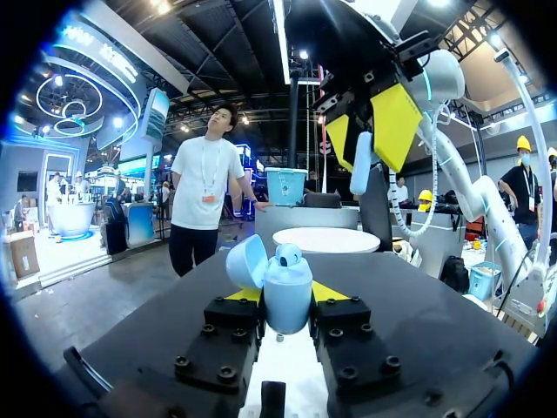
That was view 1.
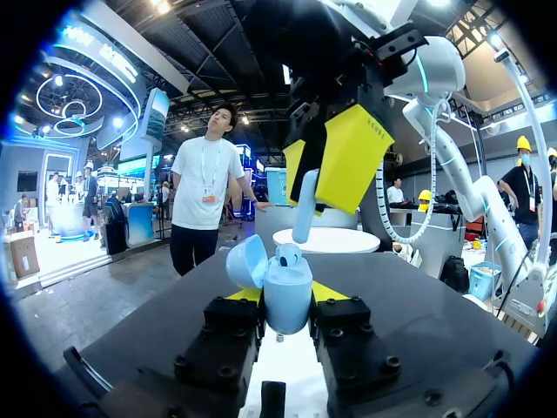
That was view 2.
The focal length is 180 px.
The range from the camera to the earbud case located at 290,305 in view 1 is 0.09 m.
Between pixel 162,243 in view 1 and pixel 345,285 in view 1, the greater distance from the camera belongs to pixel 162,243 in view 1.
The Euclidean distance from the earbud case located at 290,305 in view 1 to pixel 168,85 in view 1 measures 4.40 m.
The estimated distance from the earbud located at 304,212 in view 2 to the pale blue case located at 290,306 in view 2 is 0.05 m.
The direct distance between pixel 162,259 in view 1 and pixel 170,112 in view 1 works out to 5.89 m.
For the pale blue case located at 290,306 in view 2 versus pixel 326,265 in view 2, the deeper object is pixel 326,265 in view 2.
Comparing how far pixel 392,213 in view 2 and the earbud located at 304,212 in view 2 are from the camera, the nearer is the earbud located at 304,212 in view 2.
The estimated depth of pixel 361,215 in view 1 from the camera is 1.38 m.
